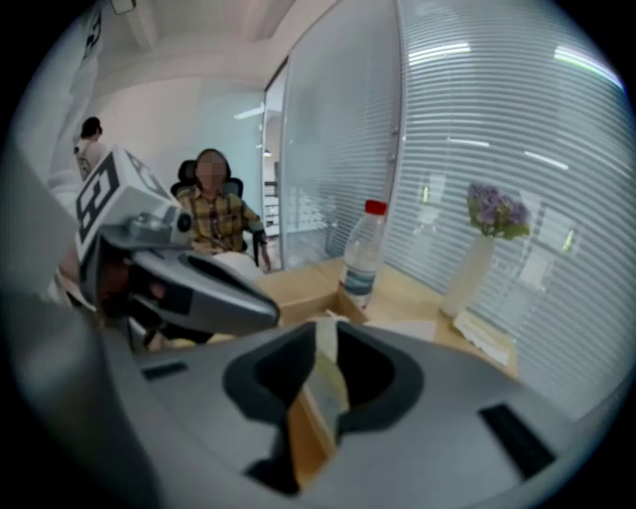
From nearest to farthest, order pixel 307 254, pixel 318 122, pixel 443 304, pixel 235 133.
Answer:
pixel 443 304 → pixel 318 122 → pixel 307 254 → pixel 235 133

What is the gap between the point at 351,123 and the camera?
1.758 ft

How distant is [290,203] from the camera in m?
1.180

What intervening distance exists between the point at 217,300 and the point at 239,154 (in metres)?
2.306

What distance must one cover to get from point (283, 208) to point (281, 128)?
0.722 metres

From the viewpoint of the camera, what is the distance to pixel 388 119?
40.4 cm

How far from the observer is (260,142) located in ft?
5.641

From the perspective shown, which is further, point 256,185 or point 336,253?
point 256,185

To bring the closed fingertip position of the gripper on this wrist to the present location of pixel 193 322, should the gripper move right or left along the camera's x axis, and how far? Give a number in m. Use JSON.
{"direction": "left", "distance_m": 0.074}

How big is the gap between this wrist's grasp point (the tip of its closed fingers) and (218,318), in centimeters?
6.5

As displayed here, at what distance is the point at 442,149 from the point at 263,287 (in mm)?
615

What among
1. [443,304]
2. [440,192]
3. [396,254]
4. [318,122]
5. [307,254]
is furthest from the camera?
[307,254]

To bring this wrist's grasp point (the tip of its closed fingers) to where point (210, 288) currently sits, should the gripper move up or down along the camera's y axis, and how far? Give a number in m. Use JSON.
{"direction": "up", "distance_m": 0.029}

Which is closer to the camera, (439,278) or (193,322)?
(193,322)

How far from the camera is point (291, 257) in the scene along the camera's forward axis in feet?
4.551

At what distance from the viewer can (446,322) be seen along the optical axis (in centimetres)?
26.7

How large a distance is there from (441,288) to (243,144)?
7.982ft

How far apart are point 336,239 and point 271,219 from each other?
210.5 centimetres

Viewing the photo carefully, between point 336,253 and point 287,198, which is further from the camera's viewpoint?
point 287,198

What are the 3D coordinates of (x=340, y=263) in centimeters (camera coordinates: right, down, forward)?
(6.5, 4.4, 47.7)

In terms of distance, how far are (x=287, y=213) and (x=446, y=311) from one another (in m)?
1.234

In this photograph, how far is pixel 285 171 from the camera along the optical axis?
1163mm

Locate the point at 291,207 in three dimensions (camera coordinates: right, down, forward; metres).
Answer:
(-0.232, -0.352, 1.176)

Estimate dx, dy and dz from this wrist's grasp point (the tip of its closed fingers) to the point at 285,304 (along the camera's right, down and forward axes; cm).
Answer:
(-4.5, 2.8, 10.7)

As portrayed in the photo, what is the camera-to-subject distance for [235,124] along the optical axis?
1.465 m

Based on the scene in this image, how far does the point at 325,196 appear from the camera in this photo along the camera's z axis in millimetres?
791

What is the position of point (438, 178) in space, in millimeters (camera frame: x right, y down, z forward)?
(341, -207, 339)
